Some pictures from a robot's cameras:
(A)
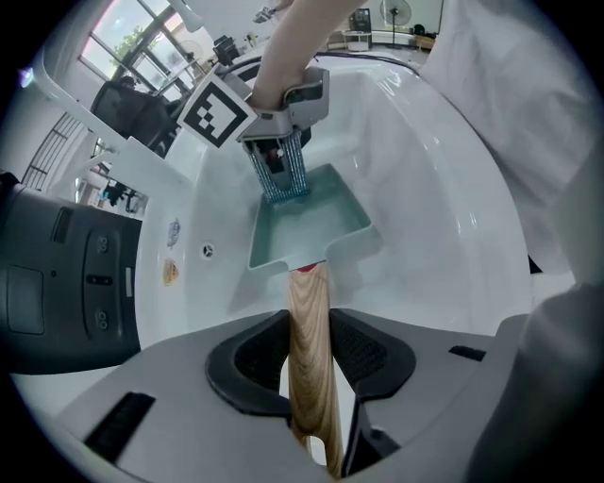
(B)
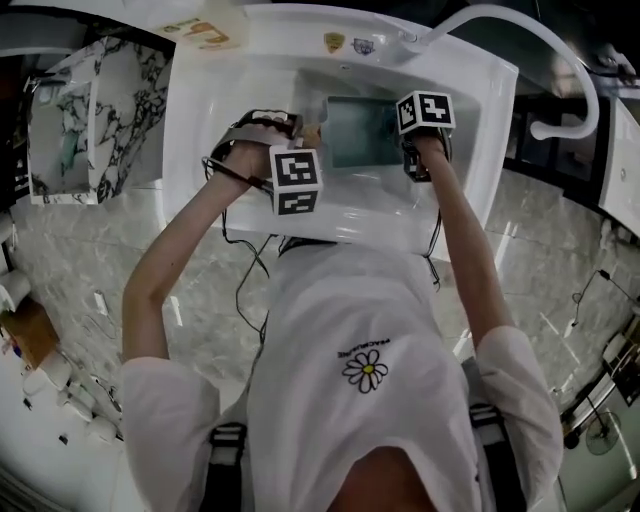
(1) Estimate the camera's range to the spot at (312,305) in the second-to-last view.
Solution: 0.101 meters.
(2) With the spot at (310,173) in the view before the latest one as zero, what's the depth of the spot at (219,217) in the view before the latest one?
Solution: -0.076 meters.
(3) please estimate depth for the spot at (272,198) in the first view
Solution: 0.256 meters.
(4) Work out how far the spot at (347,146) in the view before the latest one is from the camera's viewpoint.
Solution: 0.273 meters.
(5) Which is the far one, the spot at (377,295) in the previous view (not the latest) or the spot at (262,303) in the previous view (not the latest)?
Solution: The spot at (262,303) in the previous view (not the latest).
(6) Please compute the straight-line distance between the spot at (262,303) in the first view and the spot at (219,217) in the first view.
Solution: 0.155 meters.
